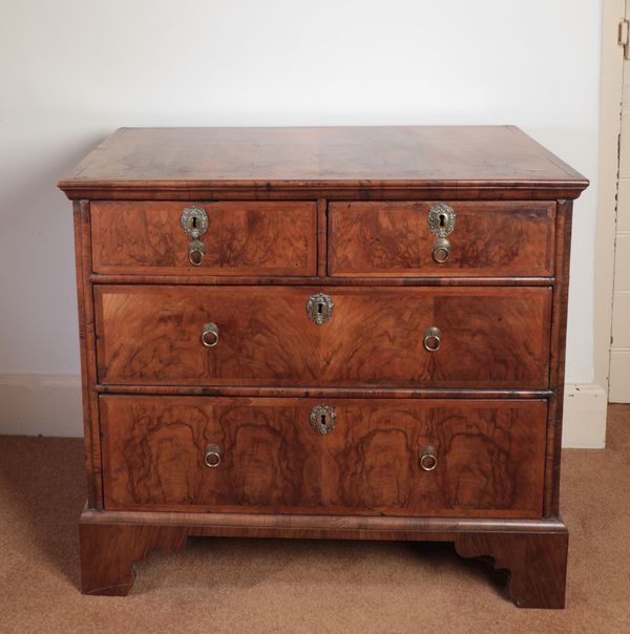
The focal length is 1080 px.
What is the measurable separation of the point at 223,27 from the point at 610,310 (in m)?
1.38

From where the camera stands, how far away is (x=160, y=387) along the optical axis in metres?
2.36

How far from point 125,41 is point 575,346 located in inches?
61.0

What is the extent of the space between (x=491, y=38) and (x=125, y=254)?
1239 mm

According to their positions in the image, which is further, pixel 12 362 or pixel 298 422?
pixel 12 362

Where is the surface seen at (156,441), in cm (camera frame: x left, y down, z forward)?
(35, 28, 240)

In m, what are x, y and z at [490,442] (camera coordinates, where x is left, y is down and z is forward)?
(-0.38, 0.27, 2.36)

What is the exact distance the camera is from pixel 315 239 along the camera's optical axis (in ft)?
7.40

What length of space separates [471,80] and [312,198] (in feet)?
3.02

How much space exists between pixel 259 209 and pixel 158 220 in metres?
0.21

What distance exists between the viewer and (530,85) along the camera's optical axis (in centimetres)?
295

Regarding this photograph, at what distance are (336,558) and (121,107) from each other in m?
1.36

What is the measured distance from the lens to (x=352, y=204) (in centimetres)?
223

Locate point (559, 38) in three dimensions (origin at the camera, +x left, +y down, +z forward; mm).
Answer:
(-656, -749, 2912)

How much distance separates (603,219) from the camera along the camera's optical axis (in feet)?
10.2

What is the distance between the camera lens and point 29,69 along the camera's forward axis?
118 inches

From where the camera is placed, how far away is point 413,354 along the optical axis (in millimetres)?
2324

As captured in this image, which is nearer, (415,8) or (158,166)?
(158,166)

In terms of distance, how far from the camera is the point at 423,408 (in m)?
2.36

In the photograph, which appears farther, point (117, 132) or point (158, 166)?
point (117, 132)

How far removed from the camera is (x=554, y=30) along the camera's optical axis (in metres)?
2.90
